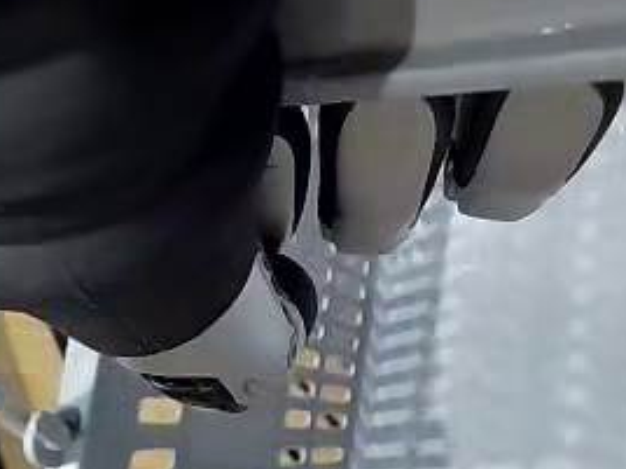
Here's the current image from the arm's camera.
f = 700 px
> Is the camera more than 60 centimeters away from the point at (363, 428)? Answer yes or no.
No.
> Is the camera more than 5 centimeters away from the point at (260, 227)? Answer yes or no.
Yes.
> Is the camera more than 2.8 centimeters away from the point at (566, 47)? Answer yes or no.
Yes.
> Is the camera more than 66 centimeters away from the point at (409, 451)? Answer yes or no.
No.
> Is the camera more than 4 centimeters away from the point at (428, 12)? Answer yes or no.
Yes.
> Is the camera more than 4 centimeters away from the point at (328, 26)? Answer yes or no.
Yes.
